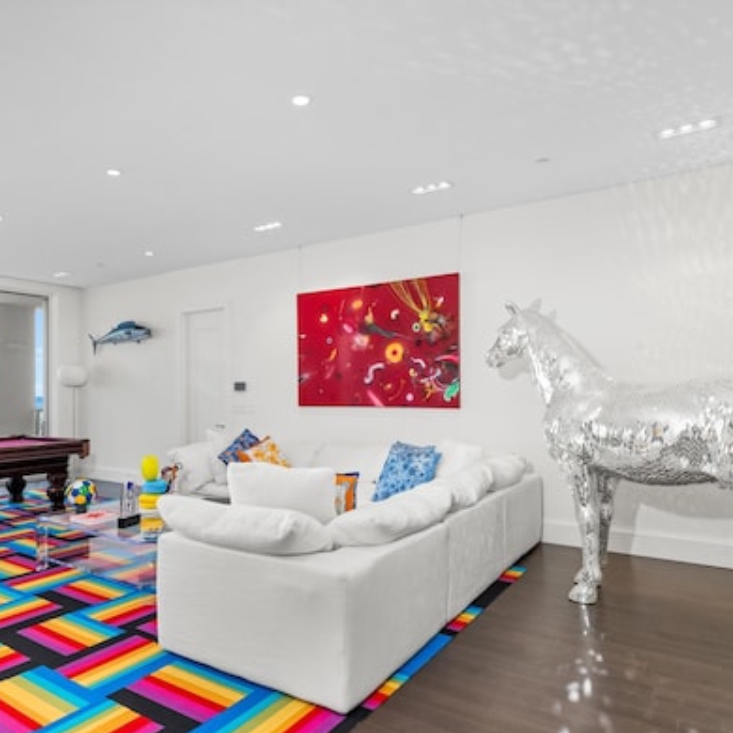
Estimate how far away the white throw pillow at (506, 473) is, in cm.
389.3
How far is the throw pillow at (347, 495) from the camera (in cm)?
413.1
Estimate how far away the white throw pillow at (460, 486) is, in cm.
326.0
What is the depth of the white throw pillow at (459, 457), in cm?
437.9
